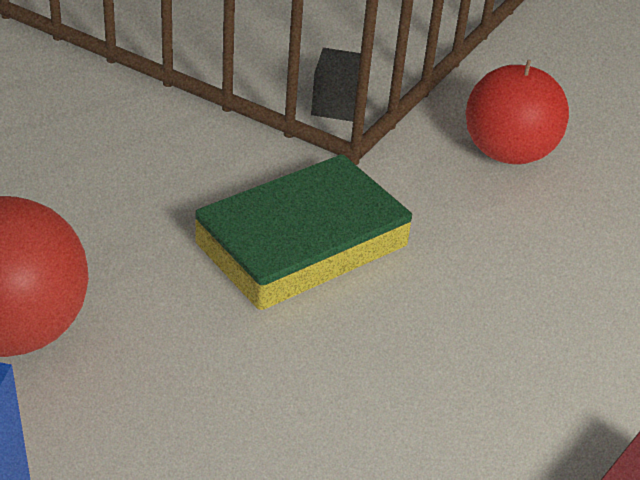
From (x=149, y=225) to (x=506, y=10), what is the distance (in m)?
0.362

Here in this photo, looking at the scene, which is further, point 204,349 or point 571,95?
point 571,95

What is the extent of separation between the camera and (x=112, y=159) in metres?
0.691

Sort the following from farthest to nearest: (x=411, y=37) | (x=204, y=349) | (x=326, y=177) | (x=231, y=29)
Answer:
(x=411, y=37)
(x=231, y=29)
(x=326, y=177)
(x=204, y=349)

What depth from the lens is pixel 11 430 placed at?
1.119 feet

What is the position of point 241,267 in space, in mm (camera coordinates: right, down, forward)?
(-43, 15, 597)

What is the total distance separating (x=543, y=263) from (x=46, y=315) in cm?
28.8

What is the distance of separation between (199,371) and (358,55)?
278 millimetres

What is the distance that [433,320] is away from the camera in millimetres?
602

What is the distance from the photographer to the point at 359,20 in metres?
0.846

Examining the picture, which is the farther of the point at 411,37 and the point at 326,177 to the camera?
the point at 411,37

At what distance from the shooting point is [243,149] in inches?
27.91

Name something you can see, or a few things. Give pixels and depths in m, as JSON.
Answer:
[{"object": "sponge", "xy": [301, 230], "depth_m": 0.613}]

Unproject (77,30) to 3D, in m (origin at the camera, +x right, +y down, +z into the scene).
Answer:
(-0.172, -0.149, 0.782)

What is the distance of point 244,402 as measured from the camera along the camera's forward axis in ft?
1.799

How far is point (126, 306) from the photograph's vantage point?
593mm

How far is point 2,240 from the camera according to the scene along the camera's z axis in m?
0.517

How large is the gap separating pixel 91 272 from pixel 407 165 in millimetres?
218
